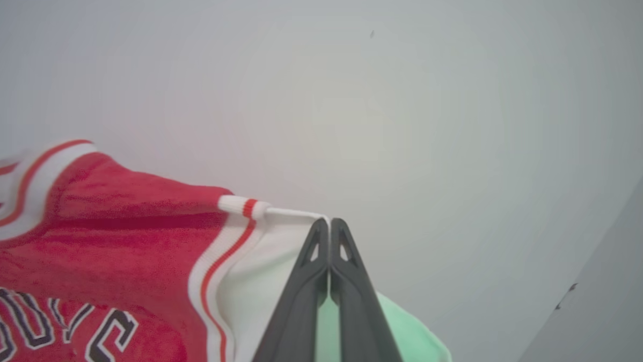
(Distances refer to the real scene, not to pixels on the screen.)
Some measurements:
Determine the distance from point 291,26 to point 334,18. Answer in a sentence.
The distance separating point 291,26 and point 334,18 is roughly 0.040 m.

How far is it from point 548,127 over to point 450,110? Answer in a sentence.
The distance from point 548,127 to point 450,110 is 0.103 m.

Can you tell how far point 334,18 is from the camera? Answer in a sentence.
The camera is separated from point 334,18 by 0.253 m.

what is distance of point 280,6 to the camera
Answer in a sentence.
The distance between the lens and point 280,6 is 0.253 m.

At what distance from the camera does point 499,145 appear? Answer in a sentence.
Point 499,145 lies at roughly 0.266 m from the camera.

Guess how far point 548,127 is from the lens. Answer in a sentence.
The depth of point 548,127 is 0.262 m.

